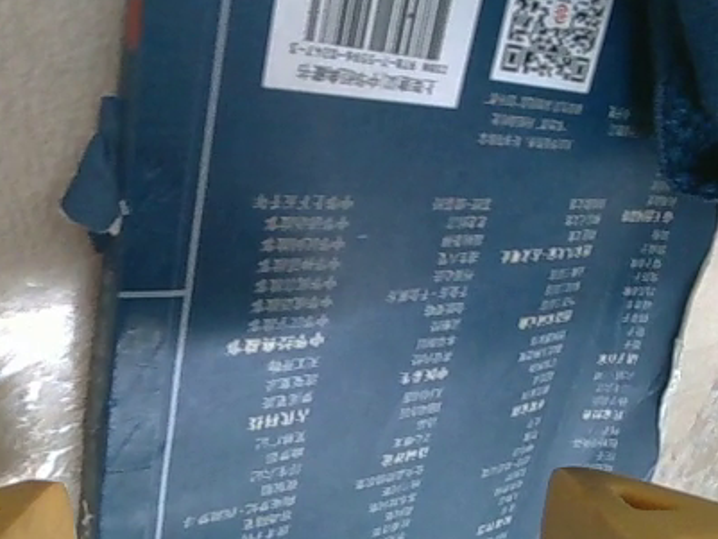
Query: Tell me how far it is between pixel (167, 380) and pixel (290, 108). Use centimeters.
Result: About 4.2 centimeters.
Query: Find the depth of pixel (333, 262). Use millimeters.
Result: About 105 millimeters.
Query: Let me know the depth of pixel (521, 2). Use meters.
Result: About 0.107 meters.
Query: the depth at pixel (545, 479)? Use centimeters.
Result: About 16.5 centimeters.
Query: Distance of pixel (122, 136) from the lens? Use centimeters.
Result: About 8.3 centimeters.
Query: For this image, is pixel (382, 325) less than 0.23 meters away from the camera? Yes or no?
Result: Yes.
